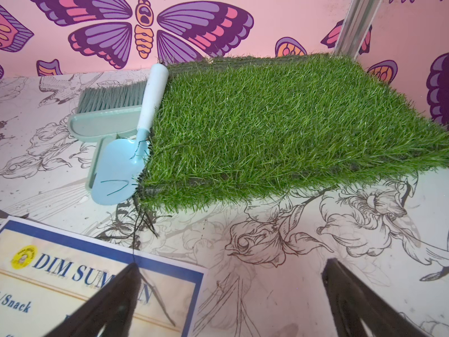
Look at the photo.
### How much lateral travel brings the tool tip in line with the pale blue trowel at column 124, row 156? Round it.
Left by 0.13 m.

### does the gripper need to shift right to line up with the menu
No.

### Project the fingertip-to-pale blue trowel vector onto the approach axis: how long is it? Round it.
0.14 m.

